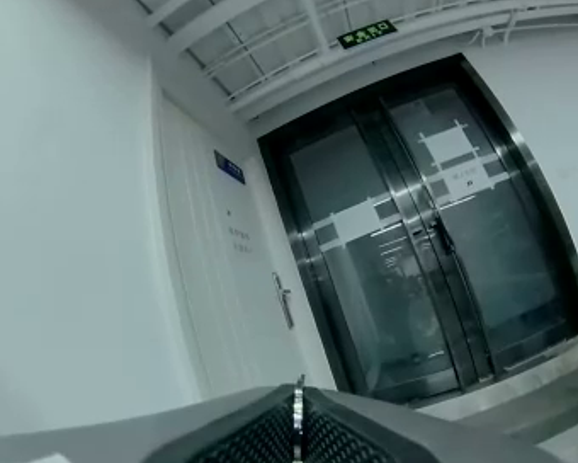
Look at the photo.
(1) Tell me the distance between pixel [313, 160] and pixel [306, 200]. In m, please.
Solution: 0.323 m
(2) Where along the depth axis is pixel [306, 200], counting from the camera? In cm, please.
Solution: 194.6 cm
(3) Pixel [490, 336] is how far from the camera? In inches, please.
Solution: 50.9 in
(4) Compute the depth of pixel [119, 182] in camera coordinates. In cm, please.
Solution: 66.1 cm
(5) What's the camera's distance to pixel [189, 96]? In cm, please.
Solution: 125.7 cm
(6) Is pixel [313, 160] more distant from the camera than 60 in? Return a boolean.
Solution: True
